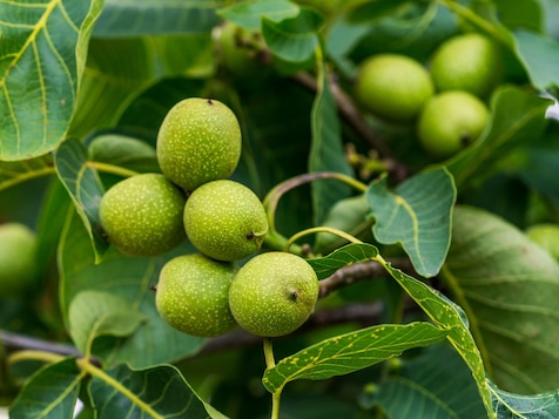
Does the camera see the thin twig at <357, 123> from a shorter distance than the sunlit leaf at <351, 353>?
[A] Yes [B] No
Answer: B
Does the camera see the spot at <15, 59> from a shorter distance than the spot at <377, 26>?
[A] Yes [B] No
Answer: A
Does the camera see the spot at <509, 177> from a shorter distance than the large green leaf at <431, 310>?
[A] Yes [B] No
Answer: B
